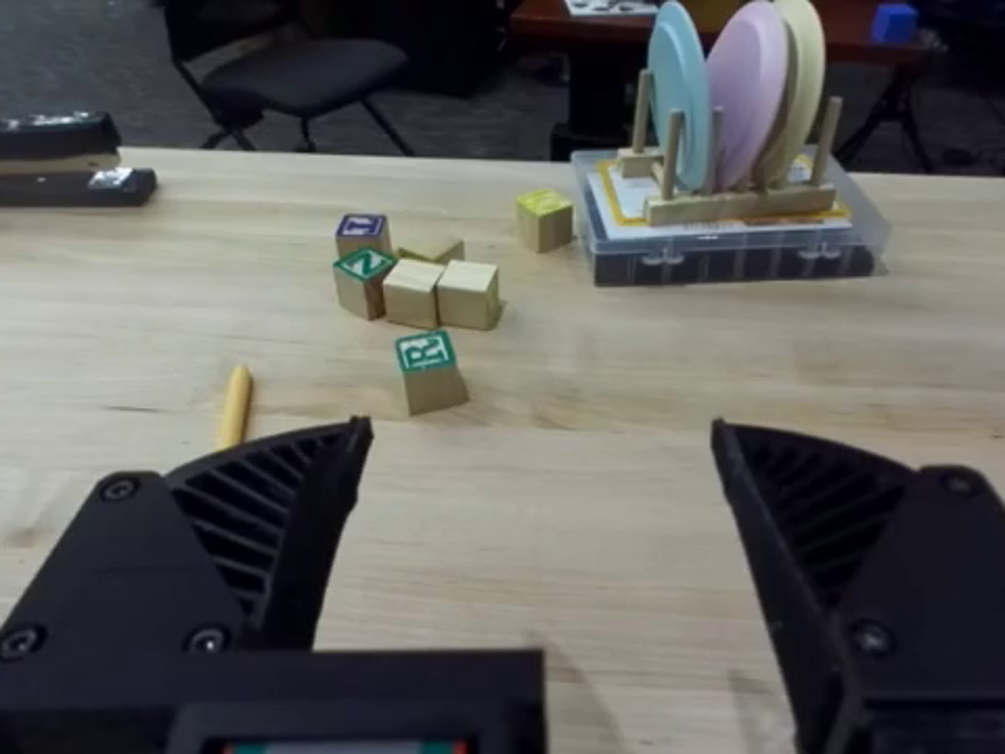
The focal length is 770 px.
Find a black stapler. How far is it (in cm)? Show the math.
Pixel: (38, 160)
Edges: (24, 118), (24, 206)
Span in the image = 206 - 118 = 88 px
Real span ~ 6.5 cm
Distance from the camera = focal length * real span / span in the image = 770 * 6.5 / 88 = 56.9 cm
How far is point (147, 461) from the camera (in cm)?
38.4
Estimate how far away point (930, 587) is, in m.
0.115
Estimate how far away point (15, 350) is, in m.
0.449
